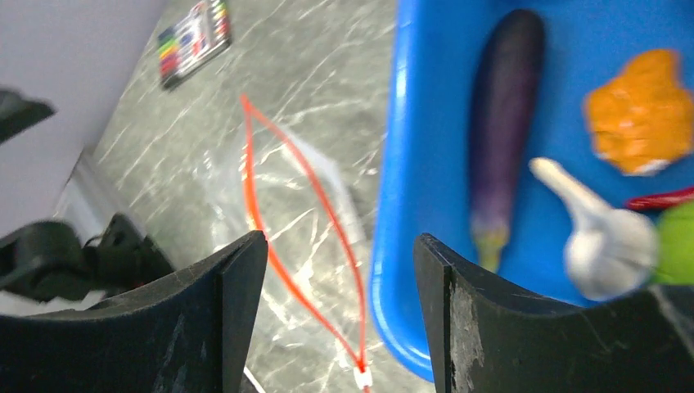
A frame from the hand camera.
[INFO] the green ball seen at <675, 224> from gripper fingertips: 190 millimetres
